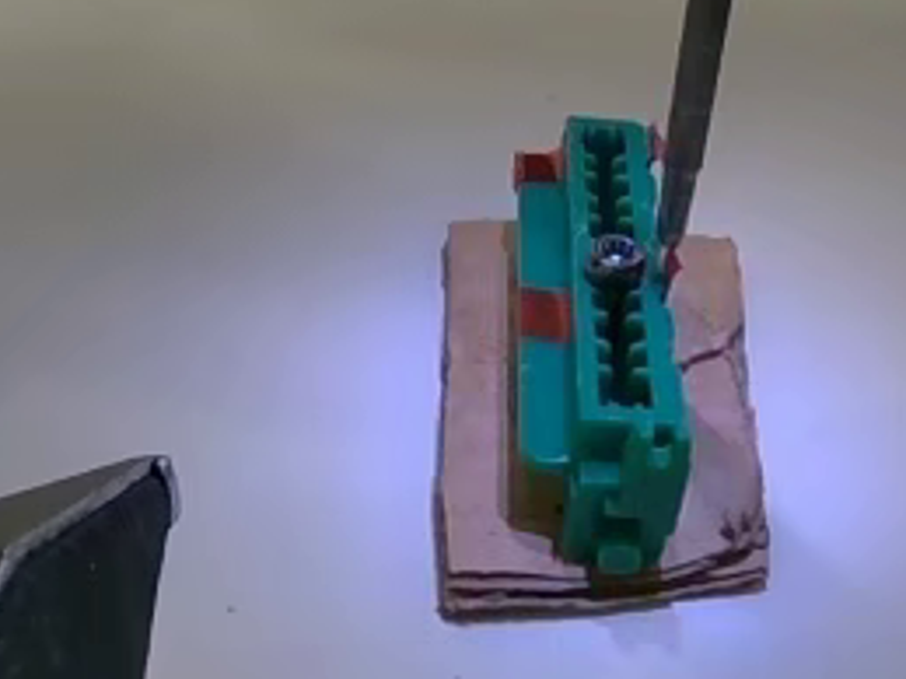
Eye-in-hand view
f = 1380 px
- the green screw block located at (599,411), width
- 1.3 centimeters.
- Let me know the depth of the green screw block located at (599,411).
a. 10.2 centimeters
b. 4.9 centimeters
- a
